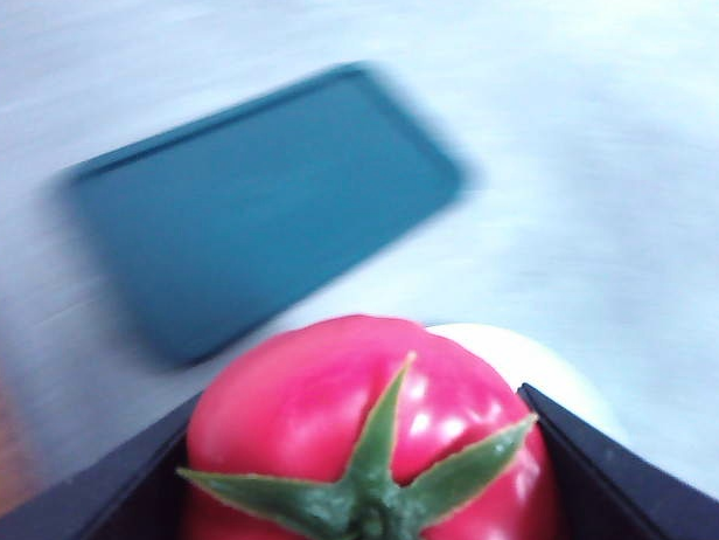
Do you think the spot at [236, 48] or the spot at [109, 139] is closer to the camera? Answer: spot at [109, 139]
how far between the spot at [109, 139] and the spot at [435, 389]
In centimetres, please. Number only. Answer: 36.5
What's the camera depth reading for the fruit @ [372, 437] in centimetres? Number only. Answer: 9.1
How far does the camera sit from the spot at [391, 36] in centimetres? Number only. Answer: 50.9
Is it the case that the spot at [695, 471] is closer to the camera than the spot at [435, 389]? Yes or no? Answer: No.
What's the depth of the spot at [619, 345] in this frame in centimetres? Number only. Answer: 37.4
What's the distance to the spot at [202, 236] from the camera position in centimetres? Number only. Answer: 35.6
